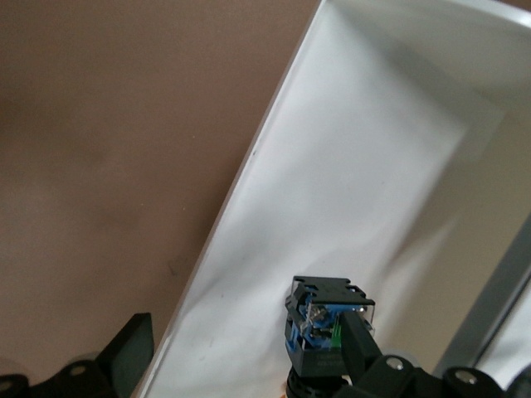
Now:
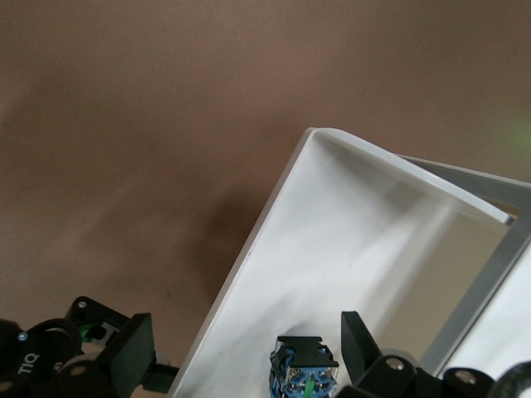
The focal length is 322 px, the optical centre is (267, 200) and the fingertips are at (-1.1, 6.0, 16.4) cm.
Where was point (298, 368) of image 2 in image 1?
[321, 305]
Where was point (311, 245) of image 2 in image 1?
[332, 151]
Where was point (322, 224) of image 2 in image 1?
[345, 122]
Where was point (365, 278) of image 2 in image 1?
[401, 201]
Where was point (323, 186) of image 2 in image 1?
[345, 71]
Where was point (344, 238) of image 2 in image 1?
[374, 144]
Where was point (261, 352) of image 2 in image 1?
[274, 297]
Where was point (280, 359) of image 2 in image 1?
[297, 298]
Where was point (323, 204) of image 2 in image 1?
[346, 94]
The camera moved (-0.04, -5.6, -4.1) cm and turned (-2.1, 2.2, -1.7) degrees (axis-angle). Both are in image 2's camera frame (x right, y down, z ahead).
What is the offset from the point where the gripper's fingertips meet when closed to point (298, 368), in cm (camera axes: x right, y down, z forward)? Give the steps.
In image 1: (321, 305)
Lens distortion: small
Corrected for the turn = (321, 305) rotated by (2.1, -2.2, 1.7) degrees = (305, 293)
Parallax in y = 293 - 368 = -75 px
Pixels from centre = 293 - 200 = 93 px
Depth = (focal length × move down - pixels from centre × move ahead) / parallax = (322 × (-5.6) - 93 × (-4.1)) / (-75) = (-1803.2 - (-381.3)) / (-75) = -1421.9 / (-75) = 19.0 cm
Right of the camera = (x - centre x) × depth / focal length = (298 - 267) × 19.0 / 322 = 1.8 cm
Down from the camera = (y - centre y) × depth / focal length = (368 - 200) × 19.0 / 322 = 9.9 cm
From the fingertips = (right, down, depth) - fingertips = (1.8, 9.9, 19.0) - (-1.1, 6.0, 16.4) = (2.9, 3.9, 2.6) cm
Would the fingertips close on that exact spot? no
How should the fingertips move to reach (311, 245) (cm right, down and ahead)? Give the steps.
In image 1: (332, 151)
Lens distortion: small
Corrected for the turn = (332, 151) rotated by (2.1, -2.2, 1.7) degrees = (321, 141)
Parallax in y = 141 - 245 = -104 px
Pixels from centre = 141 - 200 = -59 px
Depth = (focal length × move down - pixels from centre × move ahead) / parallax = (322 × (-5.6) - (-59) × (-4.1)) / (-104) = (-1803.2 - 241.9) / (-104) = -2045.1 / (-104) = 19.7 cm
Right of the camera = (x - centre x) × depth / focal length = (311 - 267) × 19.7 / 322 = 2.7 cm
Down from the camera = (y - centre y) × depth / focal length = (245 - 200) × 19.7 / 322 = 2.8 cm
From the fingertips = (right, down, depth) - fingertips = (2.7, 2.8, 19.7) - (-1.1, 6.0, 16.4) = (3.8, -3.2, 3.3) cm
Would the fingertips close on that exact spot? no
